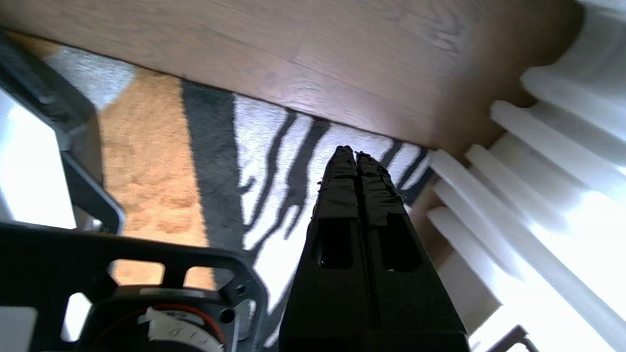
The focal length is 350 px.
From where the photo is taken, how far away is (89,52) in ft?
1.654

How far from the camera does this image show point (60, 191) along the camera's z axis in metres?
0.379

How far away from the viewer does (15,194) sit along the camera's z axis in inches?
13.40

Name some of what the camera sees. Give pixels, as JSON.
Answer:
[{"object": "striped rug", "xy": [276, 162]}]

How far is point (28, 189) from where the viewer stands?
0.351 m

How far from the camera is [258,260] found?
76.3 cm

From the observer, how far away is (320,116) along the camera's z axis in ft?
2.189

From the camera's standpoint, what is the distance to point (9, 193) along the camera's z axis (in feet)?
1.102

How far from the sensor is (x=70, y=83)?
509 mm
